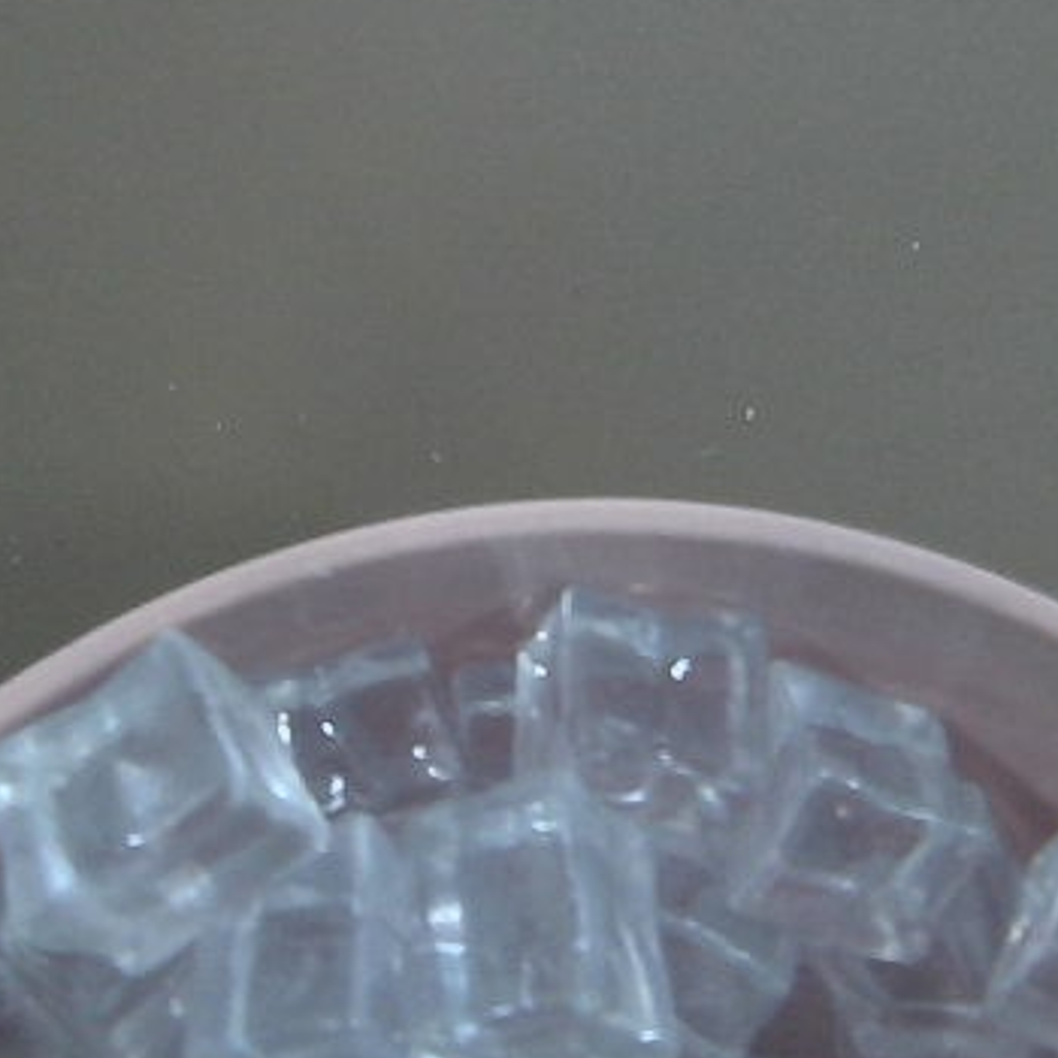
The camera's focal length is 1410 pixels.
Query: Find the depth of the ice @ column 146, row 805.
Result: 6 in
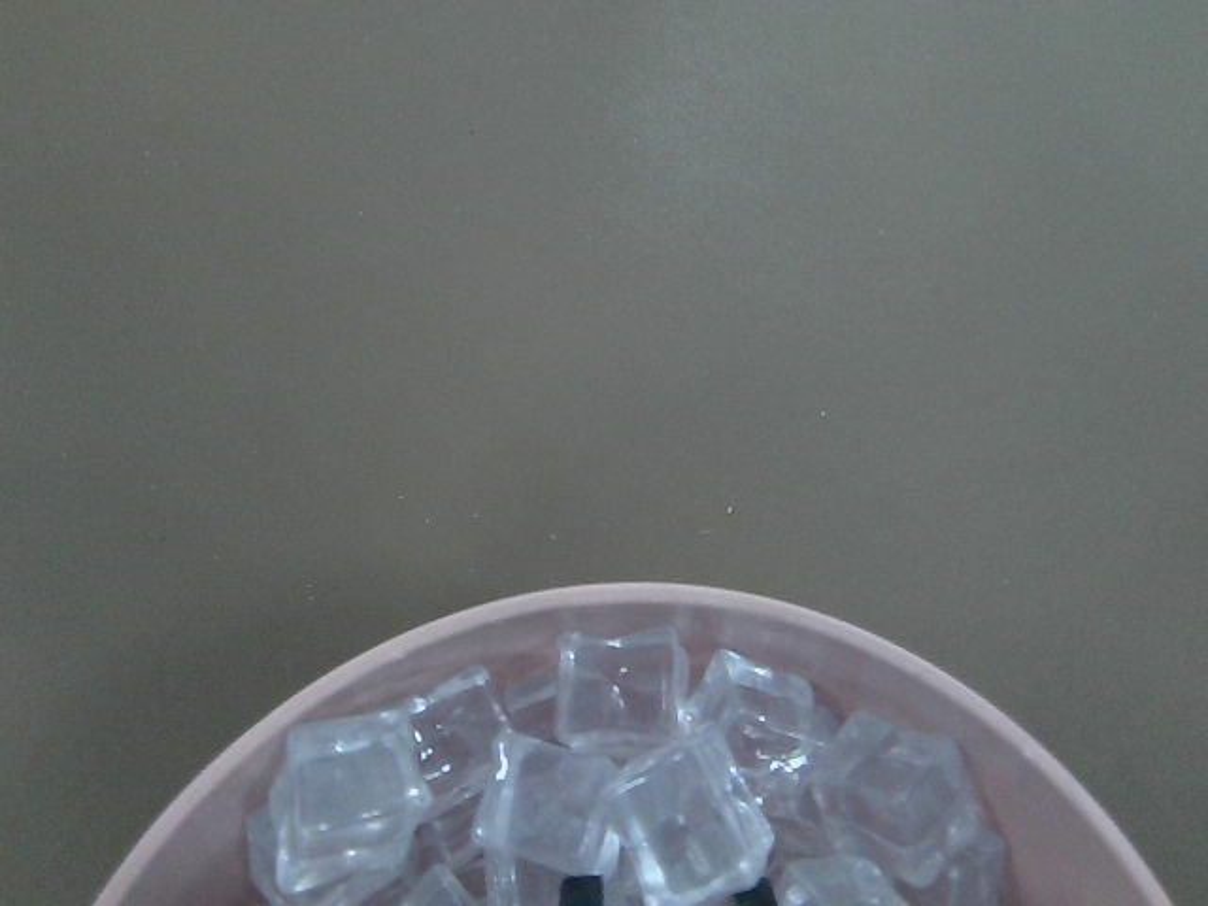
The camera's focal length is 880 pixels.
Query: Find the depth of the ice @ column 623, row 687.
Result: 7 in
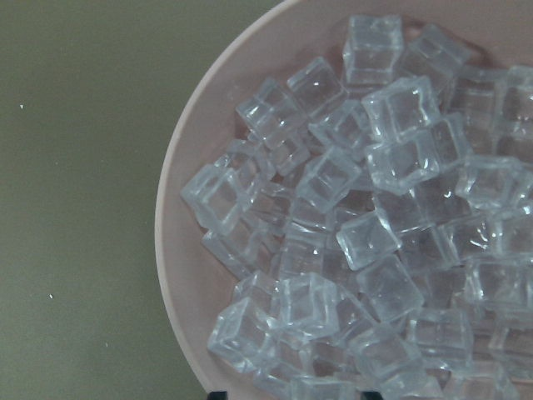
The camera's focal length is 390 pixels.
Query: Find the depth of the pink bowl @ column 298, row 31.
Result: 7 in
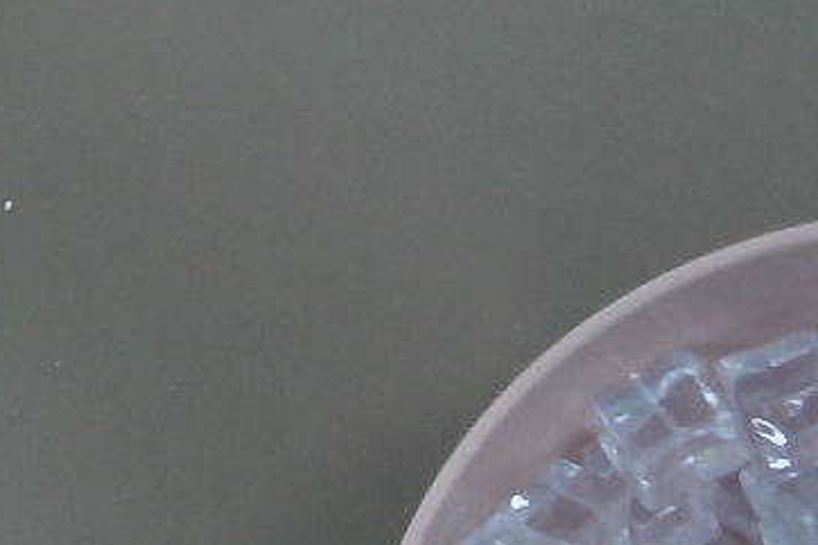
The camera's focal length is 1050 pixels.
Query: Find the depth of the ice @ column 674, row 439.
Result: 8 in
